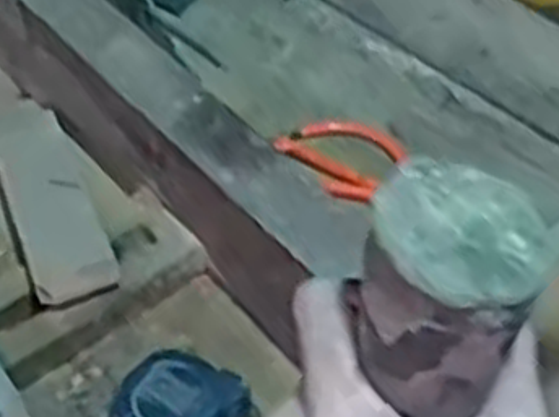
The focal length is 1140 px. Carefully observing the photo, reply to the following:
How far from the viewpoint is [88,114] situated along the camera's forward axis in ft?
2.467

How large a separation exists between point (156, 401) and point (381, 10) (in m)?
0.411

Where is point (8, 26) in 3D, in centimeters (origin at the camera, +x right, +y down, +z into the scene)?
(-19.2, -12.9, 80.0)

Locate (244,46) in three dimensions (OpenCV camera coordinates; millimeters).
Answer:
(-27, -126, 882)

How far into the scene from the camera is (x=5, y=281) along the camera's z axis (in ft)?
2.393

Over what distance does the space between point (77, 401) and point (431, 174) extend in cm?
41.6

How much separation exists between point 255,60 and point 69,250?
0.256 metres

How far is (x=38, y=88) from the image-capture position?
0.817m

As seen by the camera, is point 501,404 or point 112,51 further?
point 112,51

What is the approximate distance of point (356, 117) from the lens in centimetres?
82.3

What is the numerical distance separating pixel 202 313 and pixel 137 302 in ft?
0.134

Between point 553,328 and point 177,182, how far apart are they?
239mm

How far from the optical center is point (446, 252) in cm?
29.2

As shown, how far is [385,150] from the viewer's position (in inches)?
31.20

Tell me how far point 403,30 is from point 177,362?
37.4 centimetres

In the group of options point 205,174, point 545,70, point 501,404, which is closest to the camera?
point 501,404

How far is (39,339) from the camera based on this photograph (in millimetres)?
662

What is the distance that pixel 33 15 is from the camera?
29.17 inches

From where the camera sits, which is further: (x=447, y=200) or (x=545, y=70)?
(x=545, y=70)

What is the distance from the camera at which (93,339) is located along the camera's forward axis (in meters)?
0.690

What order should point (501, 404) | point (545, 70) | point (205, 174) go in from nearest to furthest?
point (501, 404) → point (205, 174) → point (545, 70)

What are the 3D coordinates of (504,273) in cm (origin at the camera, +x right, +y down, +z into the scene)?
(5.7, 1.6, 29.0)
